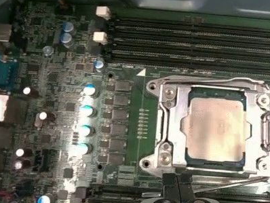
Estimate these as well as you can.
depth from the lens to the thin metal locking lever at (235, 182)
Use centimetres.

roughly 18.6 cm

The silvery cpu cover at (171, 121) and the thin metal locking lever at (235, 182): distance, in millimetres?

roughly 62 mm

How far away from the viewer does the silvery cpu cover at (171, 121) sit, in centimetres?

roughly 19.1 cm

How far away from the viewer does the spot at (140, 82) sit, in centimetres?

roughly 20.2 cm

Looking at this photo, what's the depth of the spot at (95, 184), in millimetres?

roughly 191 mm

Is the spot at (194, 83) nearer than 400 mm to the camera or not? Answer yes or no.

yes

